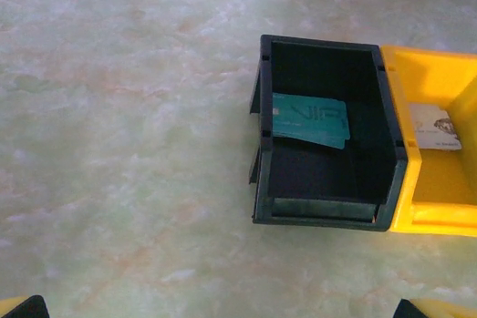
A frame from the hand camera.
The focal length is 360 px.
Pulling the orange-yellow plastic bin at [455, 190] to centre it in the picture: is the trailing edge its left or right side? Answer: right
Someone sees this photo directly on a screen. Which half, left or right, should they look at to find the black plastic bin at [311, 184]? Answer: right
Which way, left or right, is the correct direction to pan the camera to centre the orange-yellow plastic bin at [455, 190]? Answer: right
